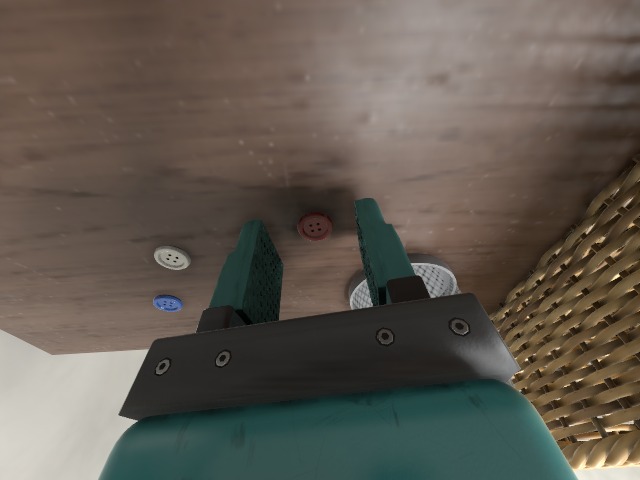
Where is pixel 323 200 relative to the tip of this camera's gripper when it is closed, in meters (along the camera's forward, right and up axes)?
(0.002, 0.005, 0.020)

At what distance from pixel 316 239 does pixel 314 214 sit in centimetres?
1.9

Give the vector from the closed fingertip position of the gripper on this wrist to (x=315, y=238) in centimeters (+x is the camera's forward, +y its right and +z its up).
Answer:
(1.7, 0.0, -0.1)

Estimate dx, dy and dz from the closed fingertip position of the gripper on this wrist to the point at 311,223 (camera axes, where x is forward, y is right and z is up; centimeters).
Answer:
(1.0, -0.2, 0.8)

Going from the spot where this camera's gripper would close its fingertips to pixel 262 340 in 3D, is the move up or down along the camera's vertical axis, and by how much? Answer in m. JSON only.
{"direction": "down", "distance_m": 0.030}

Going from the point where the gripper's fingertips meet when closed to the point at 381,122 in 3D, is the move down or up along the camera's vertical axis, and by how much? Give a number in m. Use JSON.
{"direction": "up", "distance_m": 0.051}

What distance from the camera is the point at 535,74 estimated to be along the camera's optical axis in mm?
96

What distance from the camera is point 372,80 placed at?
0.095 m

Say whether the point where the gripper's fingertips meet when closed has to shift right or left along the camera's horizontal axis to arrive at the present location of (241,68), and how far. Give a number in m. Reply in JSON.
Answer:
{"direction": "left", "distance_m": 0.027}

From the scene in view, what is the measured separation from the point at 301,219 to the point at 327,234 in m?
0.019

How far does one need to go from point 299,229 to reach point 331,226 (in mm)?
19

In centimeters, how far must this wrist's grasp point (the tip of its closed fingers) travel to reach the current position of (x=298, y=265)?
4.5

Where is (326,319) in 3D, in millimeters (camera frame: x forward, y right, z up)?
(66, 2, -22)

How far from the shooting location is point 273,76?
0.093 metres

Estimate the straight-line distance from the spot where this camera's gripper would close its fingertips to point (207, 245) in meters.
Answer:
0.073

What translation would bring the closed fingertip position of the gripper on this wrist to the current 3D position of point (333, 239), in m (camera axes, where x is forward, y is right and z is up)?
(0.023, 0.012, -0.002)

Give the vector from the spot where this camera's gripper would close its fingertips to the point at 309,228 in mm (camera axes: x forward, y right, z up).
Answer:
(12, -4, 5)

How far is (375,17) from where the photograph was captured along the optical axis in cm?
8.3

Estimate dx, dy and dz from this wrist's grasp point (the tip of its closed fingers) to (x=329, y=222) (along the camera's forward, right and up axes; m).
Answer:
(0.008, 0.008, 0.008)

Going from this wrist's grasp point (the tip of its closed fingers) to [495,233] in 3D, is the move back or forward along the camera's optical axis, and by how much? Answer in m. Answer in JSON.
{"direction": "forward", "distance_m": 0.026}
